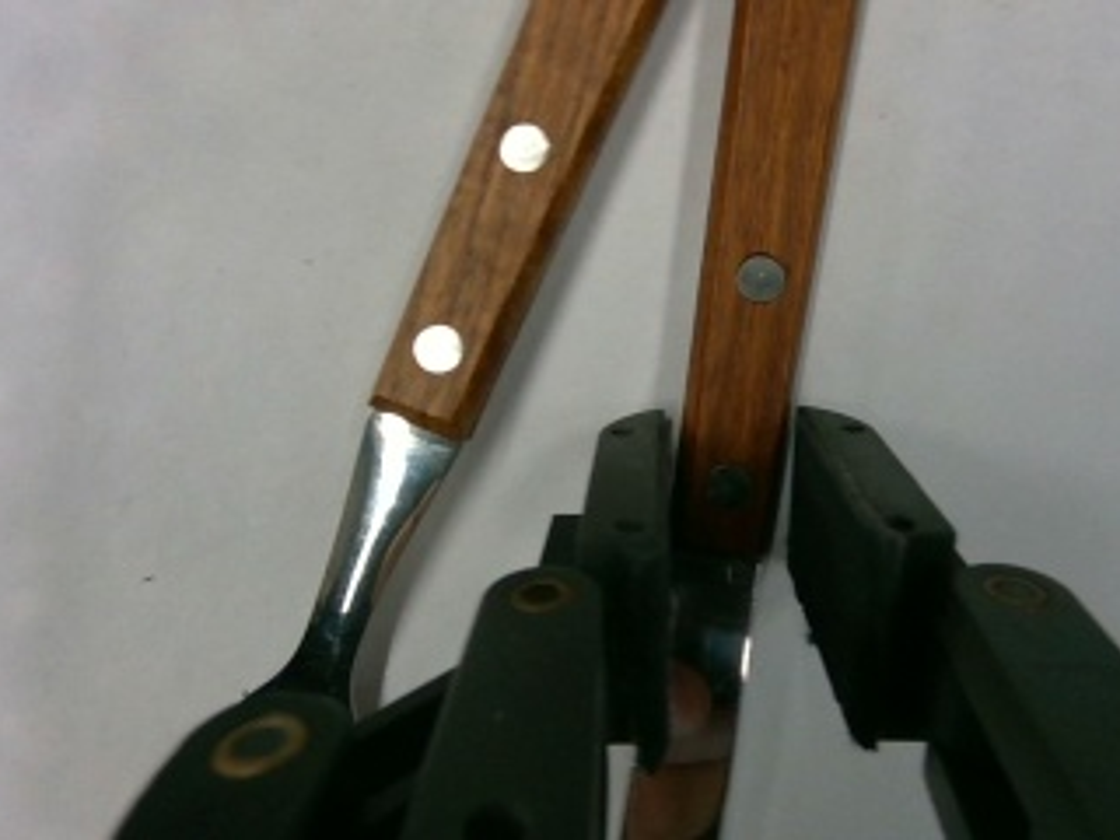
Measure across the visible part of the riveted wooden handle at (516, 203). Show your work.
Real size ≈ 1.4 cm
Edges: (460, 178), (563, 224)
Apparent size = √((563 − 460)² + (224 − 178)²) = 113 px
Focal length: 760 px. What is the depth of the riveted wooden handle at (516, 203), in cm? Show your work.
Depth = focal length × real size / apparent size = 760 × 1.4 / 113 = 9.4 cm
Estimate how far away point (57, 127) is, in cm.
10.4
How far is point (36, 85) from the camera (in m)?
0.104
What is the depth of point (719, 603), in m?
0.093
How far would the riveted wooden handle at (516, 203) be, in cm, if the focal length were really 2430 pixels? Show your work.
Depth = focal length × real size / apparent size = 2430 × 1.4 / 113 = 30.1 cm
